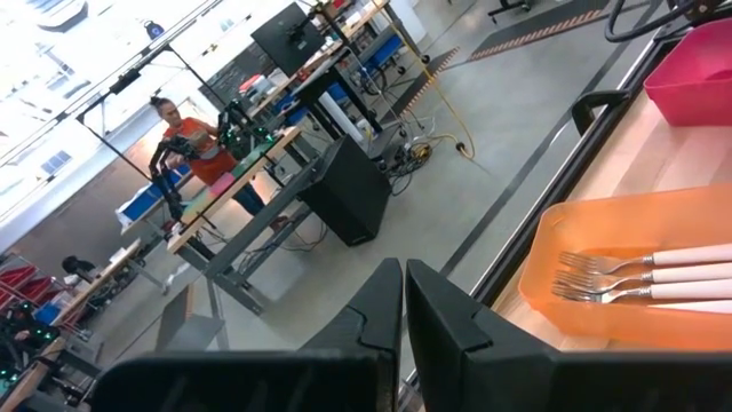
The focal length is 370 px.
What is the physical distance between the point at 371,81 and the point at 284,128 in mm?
1119

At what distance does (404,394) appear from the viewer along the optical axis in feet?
1.368

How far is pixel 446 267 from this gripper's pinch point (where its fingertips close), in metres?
1.891

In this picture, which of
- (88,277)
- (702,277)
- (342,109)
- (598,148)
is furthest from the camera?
(88,277)

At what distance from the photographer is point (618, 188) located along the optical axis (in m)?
0.457

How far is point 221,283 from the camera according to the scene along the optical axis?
9.174 ft

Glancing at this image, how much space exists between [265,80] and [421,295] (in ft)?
13.887

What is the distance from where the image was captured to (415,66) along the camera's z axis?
5.019 m

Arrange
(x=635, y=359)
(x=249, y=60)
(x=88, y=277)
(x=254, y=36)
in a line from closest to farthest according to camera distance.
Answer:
(x=635, y=359)
(x=254, y=36)
(x=249, y=60)
(x=88, y=277)

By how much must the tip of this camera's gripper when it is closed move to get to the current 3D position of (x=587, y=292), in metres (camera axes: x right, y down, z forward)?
(0.215, 0.067, 0.270)

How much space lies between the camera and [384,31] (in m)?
4.406

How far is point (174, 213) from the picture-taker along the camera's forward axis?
2.707 metres

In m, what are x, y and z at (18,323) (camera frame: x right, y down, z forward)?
(-2.681, 0.872, 2.811)

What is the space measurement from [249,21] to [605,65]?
4.029 m

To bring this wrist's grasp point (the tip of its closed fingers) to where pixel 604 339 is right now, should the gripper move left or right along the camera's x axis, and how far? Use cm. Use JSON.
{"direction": "right", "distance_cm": 20.8}

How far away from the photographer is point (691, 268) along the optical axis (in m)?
0.329

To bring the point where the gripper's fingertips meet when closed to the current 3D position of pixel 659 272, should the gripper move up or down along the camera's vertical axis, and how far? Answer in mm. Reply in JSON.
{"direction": "down", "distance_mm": 41}

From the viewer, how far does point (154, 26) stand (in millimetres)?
4166

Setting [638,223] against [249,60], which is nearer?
[638,223]

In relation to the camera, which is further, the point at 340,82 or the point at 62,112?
the point at 62,112

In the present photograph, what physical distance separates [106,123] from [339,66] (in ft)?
7.693

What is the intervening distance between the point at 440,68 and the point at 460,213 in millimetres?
2771

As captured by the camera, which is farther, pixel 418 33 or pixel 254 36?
pixel 418 33

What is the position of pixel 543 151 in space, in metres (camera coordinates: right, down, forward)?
(0.991, -0.328, 2.095)

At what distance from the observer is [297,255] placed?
322.7 centimetres

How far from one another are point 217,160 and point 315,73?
111.8 cm

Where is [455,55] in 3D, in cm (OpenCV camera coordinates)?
(102.2, -181.5, 435.8)
